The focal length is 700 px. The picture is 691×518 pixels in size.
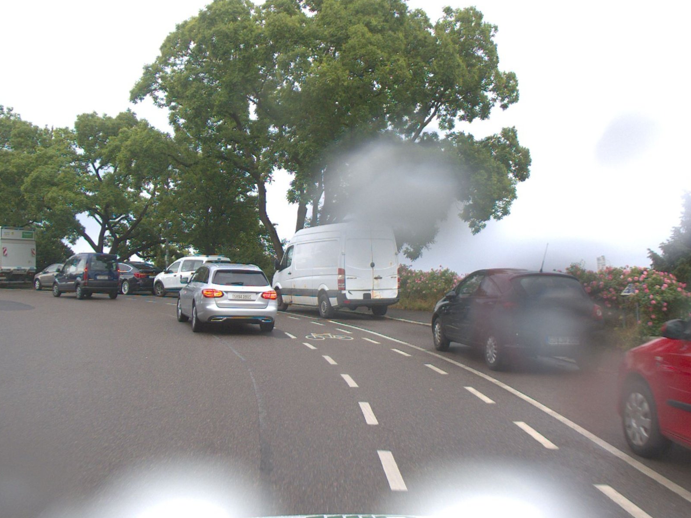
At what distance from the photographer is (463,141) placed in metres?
27.8

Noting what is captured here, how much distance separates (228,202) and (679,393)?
31.8 meters

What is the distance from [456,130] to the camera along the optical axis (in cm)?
3096

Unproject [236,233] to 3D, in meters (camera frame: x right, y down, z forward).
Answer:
(-5.87, -1.32, 37.54)

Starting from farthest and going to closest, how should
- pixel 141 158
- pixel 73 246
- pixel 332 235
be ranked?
pixel 73 246 → pixel 141 158 → pixel 332 235

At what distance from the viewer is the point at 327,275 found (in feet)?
65.7

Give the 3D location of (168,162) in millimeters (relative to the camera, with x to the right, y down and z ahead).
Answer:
(-8369, -4352, 32806)

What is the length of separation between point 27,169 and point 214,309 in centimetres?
3339

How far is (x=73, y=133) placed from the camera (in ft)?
143

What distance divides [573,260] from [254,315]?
742cm

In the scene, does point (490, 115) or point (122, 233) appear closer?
point (490, 115)

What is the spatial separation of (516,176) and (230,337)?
54.4 feet

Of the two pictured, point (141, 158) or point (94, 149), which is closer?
point (141, 158)

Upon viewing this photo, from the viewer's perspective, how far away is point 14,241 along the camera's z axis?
40361 mm

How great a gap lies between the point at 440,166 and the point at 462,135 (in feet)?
21.0

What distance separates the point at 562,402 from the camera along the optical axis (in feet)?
25.8

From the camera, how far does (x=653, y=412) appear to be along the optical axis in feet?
18.9

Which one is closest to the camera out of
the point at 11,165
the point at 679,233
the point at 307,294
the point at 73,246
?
the point at 307,294

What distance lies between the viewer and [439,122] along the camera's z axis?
31738 millimetres

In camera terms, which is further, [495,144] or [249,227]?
[249,227]

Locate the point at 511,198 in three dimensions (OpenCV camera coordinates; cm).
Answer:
(639, -223, 2720)

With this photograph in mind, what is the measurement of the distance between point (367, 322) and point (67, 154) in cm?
3047

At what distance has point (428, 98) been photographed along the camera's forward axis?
2561cm
